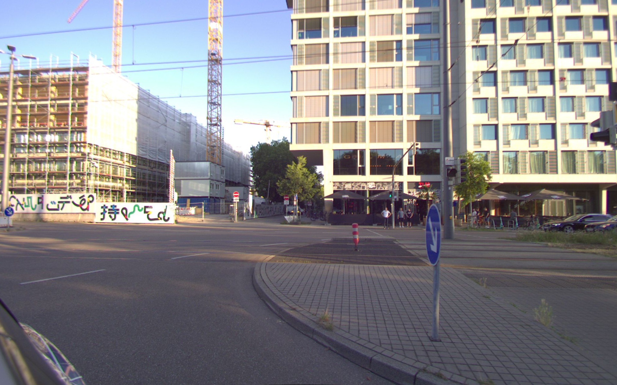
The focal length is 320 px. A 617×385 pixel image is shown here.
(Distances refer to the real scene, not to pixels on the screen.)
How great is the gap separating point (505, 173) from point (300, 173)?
21.6m

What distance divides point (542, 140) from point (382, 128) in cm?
1627

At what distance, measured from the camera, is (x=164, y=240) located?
45.4ft

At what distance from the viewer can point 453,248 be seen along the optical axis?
421 inches

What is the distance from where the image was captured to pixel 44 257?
898cm

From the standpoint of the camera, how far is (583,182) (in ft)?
109

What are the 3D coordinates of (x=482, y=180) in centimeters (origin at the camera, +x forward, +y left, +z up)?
(2669, -1489, 88)

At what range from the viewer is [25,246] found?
38.6 ft

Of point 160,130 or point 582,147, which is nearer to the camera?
point 582,147

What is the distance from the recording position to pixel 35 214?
115 feet

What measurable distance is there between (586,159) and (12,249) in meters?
45.2

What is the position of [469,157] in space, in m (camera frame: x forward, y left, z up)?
(27.40, -14.19, 2.85)

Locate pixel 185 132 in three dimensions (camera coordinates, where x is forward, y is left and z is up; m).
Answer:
(71.85, 26.47, 12.75)

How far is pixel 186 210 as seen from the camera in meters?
43.9

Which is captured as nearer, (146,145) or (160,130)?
(146,145)

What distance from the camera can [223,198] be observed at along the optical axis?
58.3 m

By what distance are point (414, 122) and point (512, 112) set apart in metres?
9.89

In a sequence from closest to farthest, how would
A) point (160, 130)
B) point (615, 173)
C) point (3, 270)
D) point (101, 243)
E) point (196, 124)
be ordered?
point (3, 270) < point (101, 243) < point (615, 173) < point (160, 130) < point (196, 124)

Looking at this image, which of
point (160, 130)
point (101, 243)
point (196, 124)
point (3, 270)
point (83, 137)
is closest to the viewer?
point (3, 270)

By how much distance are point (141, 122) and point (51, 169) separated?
15410 millimetres

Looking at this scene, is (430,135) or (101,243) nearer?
(101,243)

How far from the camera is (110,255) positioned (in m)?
9.35

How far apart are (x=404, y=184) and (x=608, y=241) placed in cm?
2453
